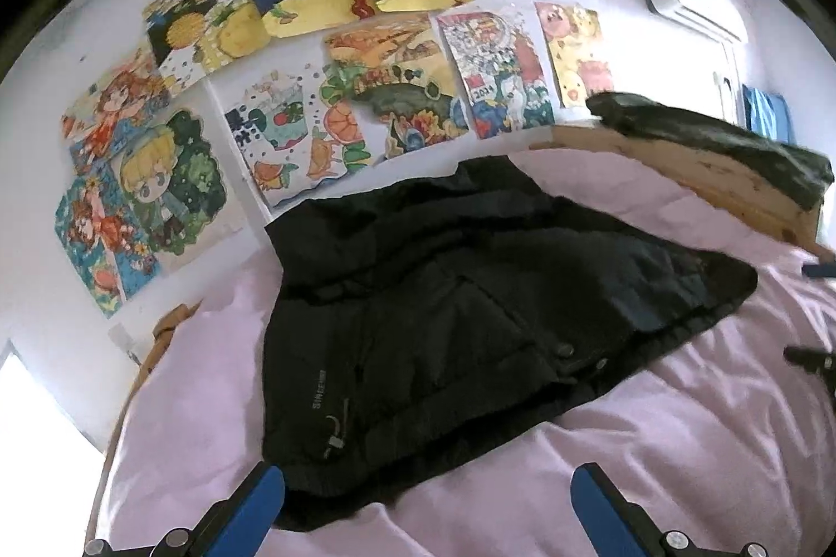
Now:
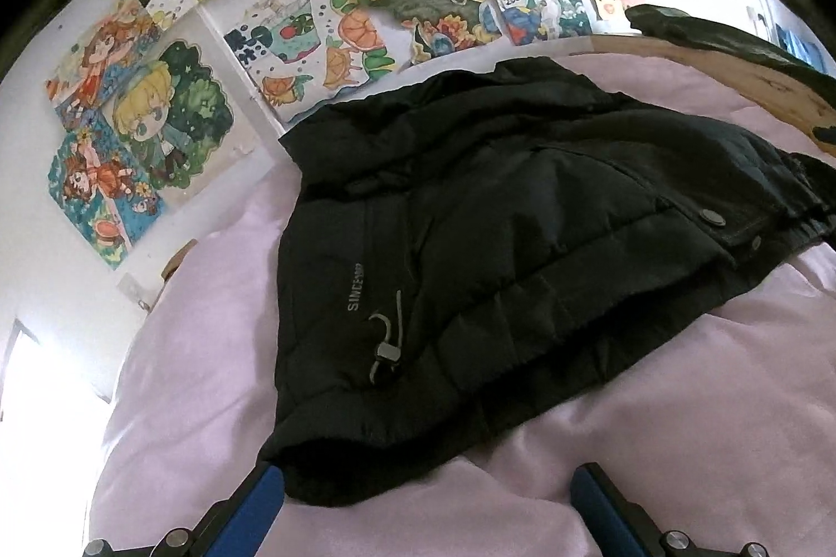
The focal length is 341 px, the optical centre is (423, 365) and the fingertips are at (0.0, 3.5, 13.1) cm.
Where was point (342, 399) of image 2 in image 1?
[303, 468]
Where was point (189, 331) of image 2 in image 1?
[192, 402]
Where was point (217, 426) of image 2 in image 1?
[219, 479]
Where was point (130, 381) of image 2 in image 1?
[140, 432]
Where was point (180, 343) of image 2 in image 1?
[185, 410]
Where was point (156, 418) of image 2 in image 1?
[167, 467]
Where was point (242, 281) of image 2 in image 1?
[234, 367]
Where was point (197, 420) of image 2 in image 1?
[202, 473]
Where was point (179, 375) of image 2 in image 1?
[184, 435]
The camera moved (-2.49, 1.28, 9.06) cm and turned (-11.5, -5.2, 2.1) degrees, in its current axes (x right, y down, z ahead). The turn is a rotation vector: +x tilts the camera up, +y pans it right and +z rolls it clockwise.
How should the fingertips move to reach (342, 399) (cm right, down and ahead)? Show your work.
Match in image 1: (303, 468)
Lens distortion: small
Corrected for the turn = (303, 468) rotated by (11.5, 5.2, -2.1) degrees = (343, 398)
Disparity in x = 343 - 342 = 1 px, too small to triangulate
Estimated depth ≈ 11.9 cm
Right of the camera = (x - centre x) · depth / focal length = (342 - 423) · 11.9 / 341 = -2.8 cm
Down from the camera = (y - centre y) · depth / focal length = (399 - 365) · 11.9 / 341 = 1.2 cm
Offset = (right, down, depth) - fingertips = (-2.8, 1.2, 11.9) - (0.0, 3.5, 13.1) = (-2.8, -2.3, -1.2) cm
If I closed now, would that point be between the fingertips? no
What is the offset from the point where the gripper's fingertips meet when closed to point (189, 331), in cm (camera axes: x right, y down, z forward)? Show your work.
Match in image 1: (192, 402)
Lens distortion: too large to triangulate
Estimated depth ≈ 21.2 cm
Right of the camera ≈ -17.6 cm
Down from the camera ≈ -2.6 cm
Offset = (right, down, depth) - fingertips = (-17.6, -2.6, 21.2) - (0.0, 3.5, 13.1) = (-17.6, -6.1, 8.1) cm
If I closed now, would that point be between the fingertips? no
